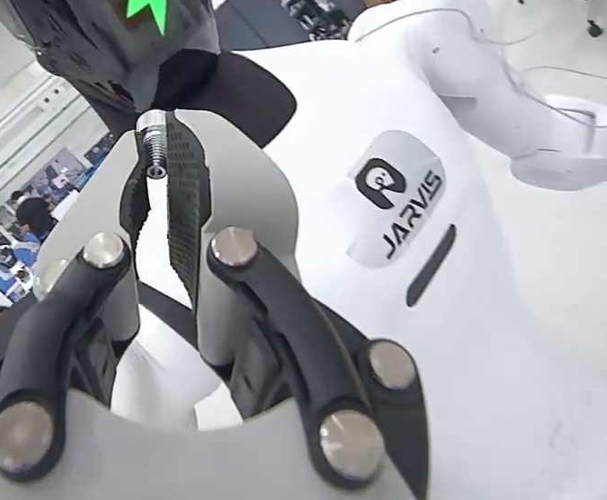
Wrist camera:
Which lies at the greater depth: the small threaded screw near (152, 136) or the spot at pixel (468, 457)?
the spot at pixel (468, 457)
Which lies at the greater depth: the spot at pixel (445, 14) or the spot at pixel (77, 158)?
the spot at pixel (77, 158)
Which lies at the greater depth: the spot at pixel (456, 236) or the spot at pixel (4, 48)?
the spot at pixel (4, 48)
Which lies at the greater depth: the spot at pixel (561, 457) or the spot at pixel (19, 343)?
the spot at pixel (561, 457)
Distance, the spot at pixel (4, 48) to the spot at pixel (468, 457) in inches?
223.7 inches
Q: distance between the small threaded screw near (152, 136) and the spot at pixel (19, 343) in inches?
2.7 inches
